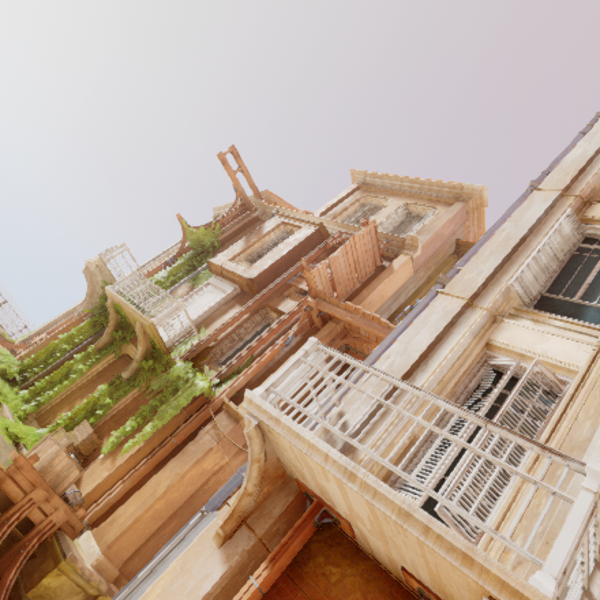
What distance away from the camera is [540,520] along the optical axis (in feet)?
11.7

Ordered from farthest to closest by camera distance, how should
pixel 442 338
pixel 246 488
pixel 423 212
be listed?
pixel 423 212 > pixel 442 338 > pixel 246 488

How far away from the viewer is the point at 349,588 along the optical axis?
4.95m

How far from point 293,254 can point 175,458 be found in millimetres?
8605

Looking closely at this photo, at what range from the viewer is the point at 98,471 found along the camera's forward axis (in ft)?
36.8

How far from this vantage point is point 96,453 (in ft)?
39.7

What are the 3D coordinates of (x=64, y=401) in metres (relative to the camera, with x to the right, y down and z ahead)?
(-7.62, 3.23, 13.95)

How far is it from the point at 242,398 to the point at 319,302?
3.63 m

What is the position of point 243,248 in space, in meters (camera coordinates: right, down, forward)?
(-2.37, -2.15, 17.66)

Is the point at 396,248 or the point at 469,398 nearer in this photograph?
the point at 469,398

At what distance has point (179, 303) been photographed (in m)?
13.3

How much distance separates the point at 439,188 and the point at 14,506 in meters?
16.9

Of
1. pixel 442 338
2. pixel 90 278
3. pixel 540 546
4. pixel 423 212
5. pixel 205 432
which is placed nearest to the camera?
pixel 540 546

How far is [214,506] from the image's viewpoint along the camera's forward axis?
19.7ft

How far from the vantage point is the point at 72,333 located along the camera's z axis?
15.9 metres

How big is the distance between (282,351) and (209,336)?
109 inches

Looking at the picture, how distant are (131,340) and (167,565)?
35.4ft

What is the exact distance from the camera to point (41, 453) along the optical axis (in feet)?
30.9

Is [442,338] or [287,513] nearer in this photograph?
[287,513]

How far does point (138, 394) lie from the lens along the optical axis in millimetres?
13429

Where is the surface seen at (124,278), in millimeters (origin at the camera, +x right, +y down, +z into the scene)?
(-6370, -793, 15333)

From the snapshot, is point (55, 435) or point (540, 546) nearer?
point (540, 546)

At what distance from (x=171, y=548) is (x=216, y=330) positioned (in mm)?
9348
